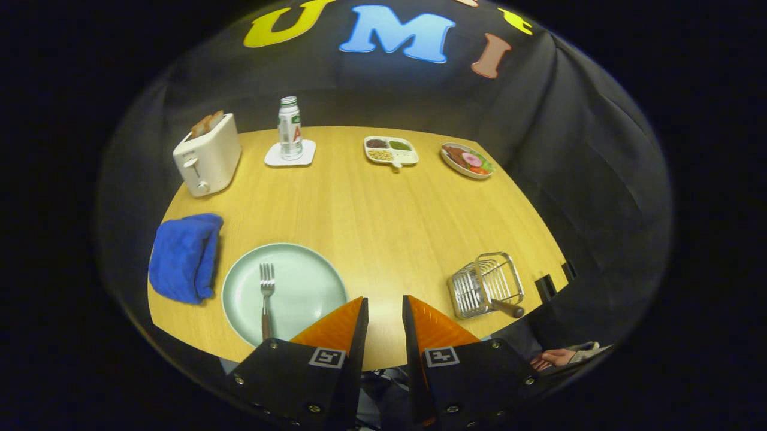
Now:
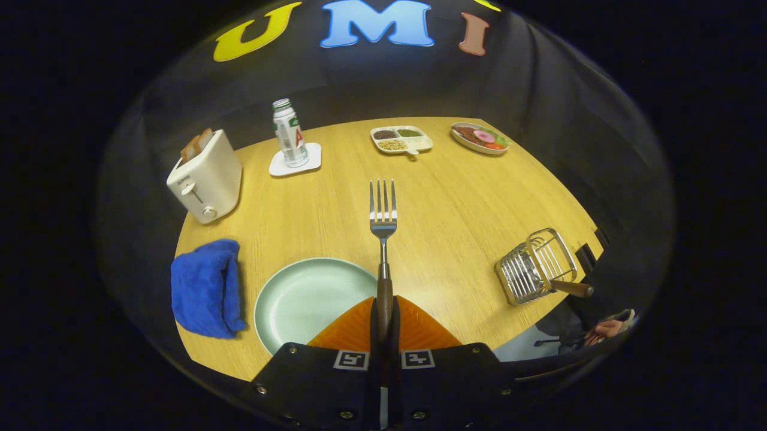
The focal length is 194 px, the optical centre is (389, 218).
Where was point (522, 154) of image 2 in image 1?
[505, 181]
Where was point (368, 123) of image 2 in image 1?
[364, 130]
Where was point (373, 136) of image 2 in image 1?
[365, 144]
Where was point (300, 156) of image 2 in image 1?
[295, 151]
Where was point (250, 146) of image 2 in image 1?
[253, 133]
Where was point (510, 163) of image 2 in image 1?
[490, 189]
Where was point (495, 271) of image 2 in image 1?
[447, 284]
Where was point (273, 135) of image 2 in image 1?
[275, 127]
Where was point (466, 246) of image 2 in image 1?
[424, 257]
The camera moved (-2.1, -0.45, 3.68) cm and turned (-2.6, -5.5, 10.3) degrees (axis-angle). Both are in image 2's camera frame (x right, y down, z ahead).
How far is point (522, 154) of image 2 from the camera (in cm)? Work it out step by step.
Match in image 1: (505, 181)
Lens distortion: too large to triangulate
Depth by eye ≈ 55.5 cm
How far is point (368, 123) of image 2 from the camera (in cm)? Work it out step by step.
Match in image 1: (364, 130)
Lens distortion: too large to triangulate
Depth by eye ≈ 60.3 cm
